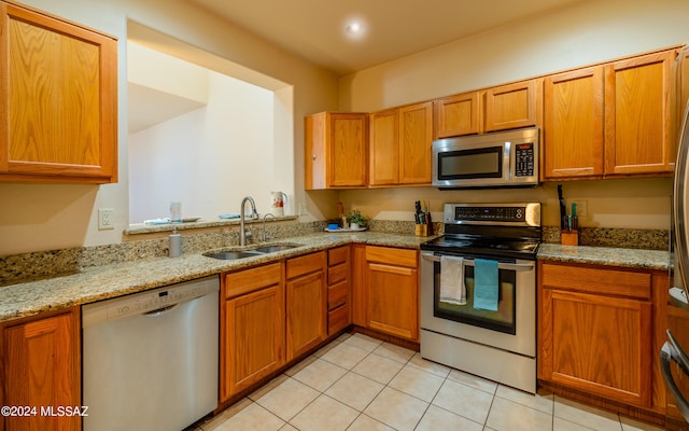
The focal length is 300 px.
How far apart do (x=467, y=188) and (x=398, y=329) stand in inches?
54.0

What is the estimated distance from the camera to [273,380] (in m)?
2.12

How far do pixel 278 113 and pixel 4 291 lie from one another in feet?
8.01

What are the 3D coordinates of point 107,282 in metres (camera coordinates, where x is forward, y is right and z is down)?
(1.42, -1.12, 0.32)

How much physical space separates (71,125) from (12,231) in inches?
24.8

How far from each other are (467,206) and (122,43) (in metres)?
2.78

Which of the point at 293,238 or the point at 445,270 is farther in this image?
the point at 293,238

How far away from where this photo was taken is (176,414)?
61.4 inches

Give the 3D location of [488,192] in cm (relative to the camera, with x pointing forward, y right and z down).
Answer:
(267, 127, -20)

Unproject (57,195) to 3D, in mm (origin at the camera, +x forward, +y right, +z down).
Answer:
(1646, -1565, -109)

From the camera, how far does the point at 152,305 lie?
1441 millimetres

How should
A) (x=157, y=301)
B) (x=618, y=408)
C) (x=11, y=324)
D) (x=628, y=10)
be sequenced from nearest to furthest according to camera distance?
(x=11, y=324) < (x=157, y=301) < (x=618, y=408) < (x=628, y=10)

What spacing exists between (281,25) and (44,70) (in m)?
1.68

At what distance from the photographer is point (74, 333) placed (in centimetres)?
122

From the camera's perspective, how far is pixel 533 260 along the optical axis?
192cm

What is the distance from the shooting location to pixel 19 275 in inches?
59.6

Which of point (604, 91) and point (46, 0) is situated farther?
point (604, 91)

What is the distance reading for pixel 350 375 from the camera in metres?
2.17

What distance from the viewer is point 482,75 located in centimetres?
266

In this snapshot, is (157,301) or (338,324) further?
(338,324)

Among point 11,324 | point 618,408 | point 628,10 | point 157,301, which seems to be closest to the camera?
point 11,324

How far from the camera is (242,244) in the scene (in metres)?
2.44

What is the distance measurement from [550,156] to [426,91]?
1.31 meters
